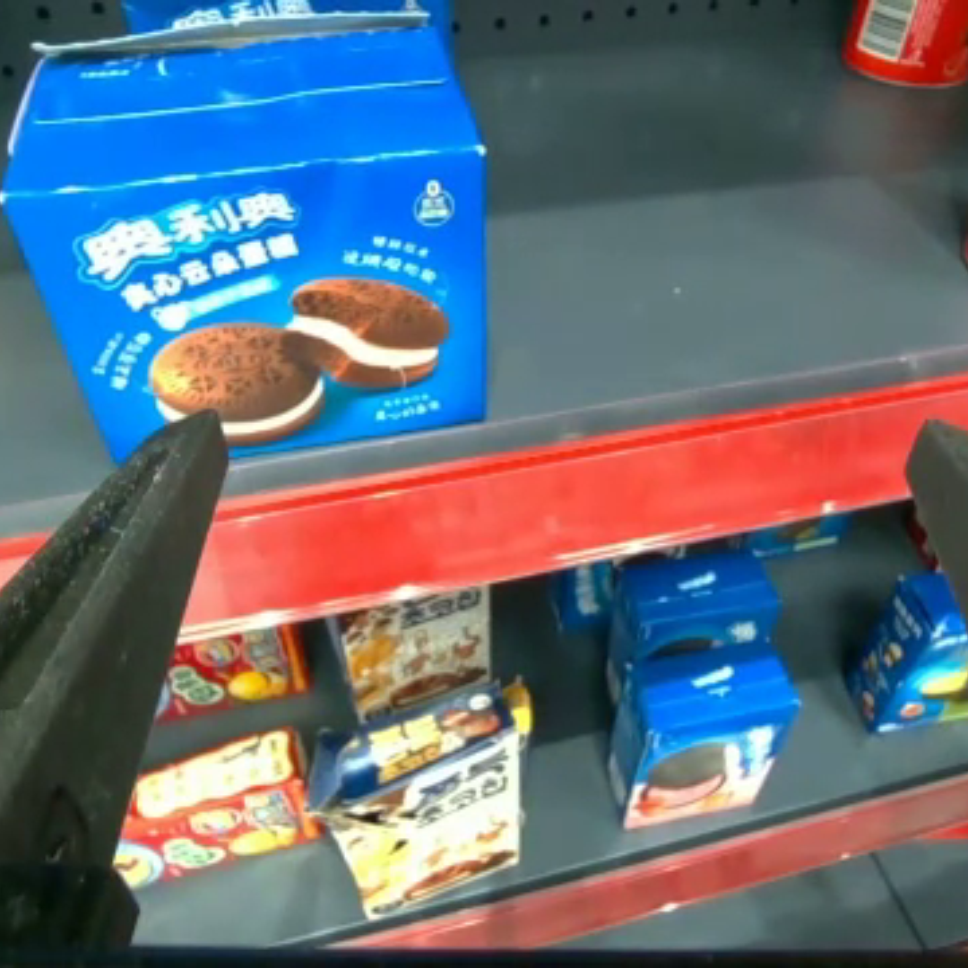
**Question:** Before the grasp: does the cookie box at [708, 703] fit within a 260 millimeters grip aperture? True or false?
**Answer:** True

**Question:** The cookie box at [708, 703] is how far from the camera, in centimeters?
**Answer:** Roughly 52 centimeters

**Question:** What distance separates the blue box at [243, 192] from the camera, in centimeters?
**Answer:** Roughly 20 centimeters

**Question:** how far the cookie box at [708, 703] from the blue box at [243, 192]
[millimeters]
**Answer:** Roughly 417 millimeters

